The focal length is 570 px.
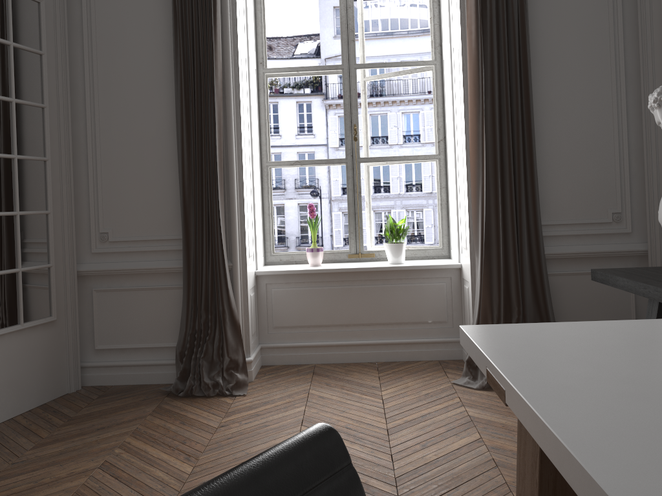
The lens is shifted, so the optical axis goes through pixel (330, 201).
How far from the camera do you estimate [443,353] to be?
410 centimetres

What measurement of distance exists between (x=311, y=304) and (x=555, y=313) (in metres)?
1.66

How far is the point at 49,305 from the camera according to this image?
11.7ft

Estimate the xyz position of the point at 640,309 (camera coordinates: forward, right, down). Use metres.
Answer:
(3.72, 2.02, 0.70)

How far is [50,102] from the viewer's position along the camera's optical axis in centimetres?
363

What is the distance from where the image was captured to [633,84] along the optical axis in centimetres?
373

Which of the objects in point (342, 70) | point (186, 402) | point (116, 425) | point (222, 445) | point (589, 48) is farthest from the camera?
point (342, 70)

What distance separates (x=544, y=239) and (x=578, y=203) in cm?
33

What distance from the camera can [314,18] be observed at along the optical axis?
734 centimetres

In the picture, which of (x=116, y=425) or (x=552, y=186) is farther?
(x=552, y=186)

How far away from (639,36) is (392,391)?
2.72m

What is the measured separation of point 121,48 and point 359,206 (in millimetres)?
2043

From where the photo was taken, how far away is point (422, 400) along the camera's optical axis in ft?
10.8

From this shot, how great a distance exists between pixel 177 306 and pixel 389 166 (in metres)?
4.08

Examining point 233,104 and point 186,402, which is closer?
point 186,402

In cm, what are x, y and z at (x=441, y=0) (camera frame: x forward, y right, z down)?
(441, 85, -155)

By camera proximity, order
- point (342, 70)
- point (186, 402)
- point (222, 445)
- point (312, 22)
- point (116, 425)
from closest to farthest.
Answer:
point (222, 445)
point (116, 425)
point (186, 402)
point (342, 70)
point (312, 22)

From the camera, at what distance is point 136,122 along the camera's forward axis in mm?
3847

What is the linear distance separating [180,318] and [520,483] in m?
2.79

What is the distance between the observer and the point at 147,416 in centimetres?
321

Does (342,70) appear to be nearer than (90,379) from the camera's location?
No

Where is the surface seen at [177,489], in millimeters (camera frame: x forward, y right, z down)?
(2353, -632, 1188)

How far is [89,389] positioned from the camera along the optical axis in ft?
12.3
